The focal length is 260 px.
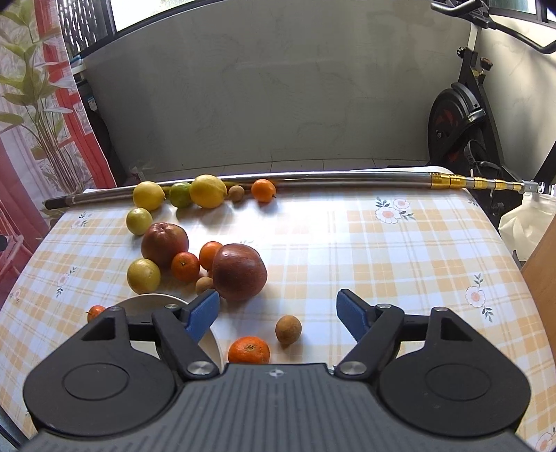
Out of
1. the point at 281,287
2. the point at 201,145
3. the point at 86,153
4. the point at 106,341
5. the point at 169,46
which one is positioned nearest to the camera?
the point at 106,341

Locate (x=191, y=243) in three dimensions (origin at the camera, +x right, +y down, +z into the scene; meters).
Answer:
(-0.128, 0.020, 0.379)

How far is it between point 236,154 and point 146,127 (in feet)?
2.070

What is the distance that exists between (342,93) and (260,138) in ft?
1.745

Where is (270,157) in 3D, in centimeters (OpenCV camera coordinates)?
(-3.5, -43.1, 151.4)

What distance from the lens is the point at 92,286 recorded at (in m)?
0.332

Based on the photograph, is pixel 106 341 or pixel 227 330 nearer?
pixel 106 341

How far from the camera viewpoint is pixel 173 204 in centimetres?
43.6

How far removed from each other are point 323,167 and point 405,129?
535mm

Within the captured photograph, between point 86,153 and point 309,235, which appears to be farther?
point 86,153

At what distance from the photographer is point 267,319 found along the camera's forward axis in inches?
10.70

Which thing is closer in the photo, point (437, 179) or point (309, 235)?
point (309, 235)

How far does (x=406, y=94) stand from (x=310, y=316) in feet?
4.411

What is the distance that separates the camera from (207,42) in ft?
3.487

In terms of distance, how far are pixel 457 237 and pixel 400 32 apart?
120.5cm

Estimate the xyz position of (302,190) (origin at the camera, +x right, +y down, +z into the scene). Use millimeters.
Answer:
(45, -68, 438)

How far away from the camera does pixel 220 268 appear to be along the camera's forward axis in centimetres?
26.1

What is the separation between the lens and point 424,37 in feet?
2.872

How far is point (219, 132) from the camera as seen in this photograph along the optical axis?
4.689ft

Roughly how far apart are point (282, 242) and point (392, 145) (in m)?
1.289

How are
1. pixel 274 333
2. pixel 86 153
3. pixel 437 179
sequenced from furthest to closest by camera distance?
pixel 86 153
pixel 437 179
pixel 274 333

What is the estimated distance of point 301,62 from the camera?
3.636 feet

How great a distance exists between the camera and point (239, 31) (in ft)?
3.335
